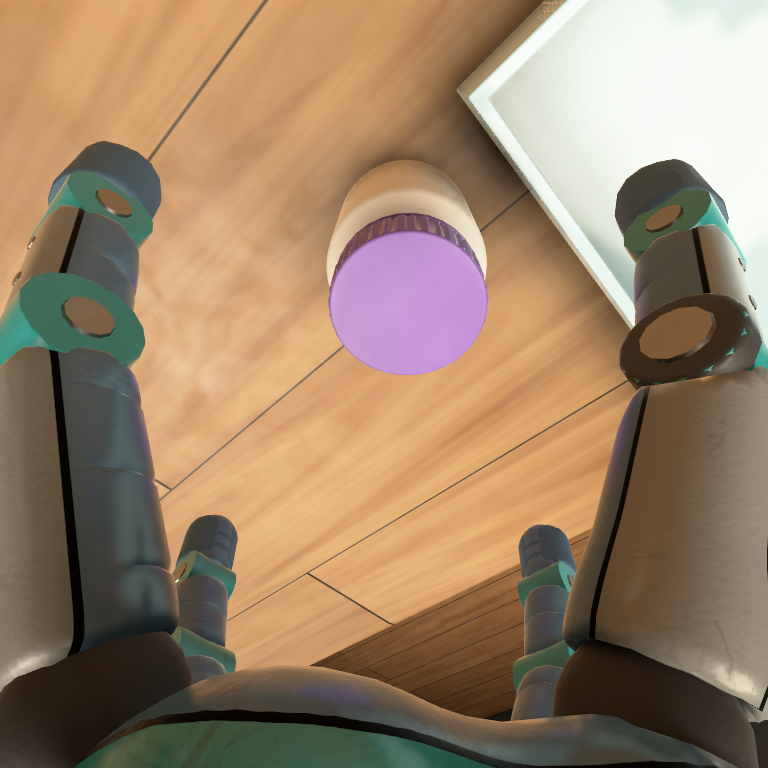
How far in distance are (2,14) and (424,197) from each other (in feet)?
0.665

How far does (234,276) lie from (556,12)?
19.3 centimetres

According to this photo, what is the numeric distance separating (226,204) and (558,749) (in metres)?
0.268

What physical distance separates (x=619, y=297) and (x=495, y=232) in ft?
0.235

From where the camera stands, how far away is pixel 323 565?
0.427m

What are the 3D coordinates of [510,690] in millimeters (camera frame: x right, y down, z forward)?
(548, 1328, 2122)

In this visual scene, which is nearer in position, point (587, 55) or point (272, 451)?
point (587, 55)

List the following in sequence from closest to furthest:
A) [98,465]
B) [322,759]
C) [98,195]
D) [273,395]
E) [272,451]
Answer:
[322,759] → [98,465] → [98,195] → [273,395] → [272,451]

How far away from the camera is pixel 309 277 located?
27.7 cm

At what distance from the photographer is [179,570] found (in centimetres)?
13.4

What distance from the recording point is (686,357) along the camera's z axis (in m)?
0.057

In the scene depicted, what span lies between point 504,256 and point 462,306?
108 millimetres

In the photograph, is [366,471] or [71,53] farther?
[366,471]

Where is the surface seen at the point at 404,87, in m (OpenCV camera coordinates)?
(0.009, -0.136, 0.224)

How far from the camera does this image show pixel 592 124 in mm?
226

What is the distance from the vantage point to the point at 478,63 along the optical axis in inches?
8.60

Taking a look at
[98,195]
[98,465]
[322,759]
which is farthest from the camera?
[98,195]

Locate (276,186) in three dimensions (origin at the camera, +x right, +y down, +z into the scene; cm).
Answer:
(-5.5, -10.1, 25.0)

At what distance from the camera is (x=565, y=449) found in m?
0.346

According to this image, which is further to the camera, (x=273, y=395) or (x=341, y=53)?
(x=273, y=395)

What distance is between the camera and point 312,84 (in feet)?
0.735

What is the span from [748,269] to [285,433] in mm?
293

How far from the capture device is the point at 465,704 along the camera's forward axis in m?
2.204
